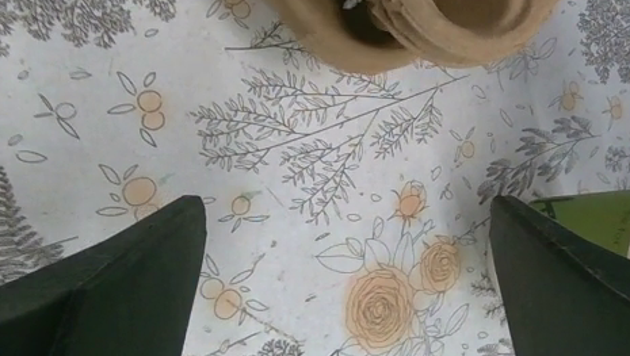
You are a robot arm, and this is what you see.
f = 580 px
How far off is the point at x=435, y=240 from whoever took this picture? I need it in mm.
306 mm.
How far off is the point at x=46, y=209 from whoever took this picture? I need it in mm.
226 mm.
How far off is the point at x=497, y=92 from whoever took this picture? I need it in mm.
327 mm.
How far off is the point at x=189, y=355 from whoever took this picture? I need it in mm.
250 mm.
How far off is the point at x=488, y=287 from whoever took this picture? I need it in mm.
322 mm.
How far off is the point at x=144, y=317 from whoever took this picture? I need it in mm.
110 mm.
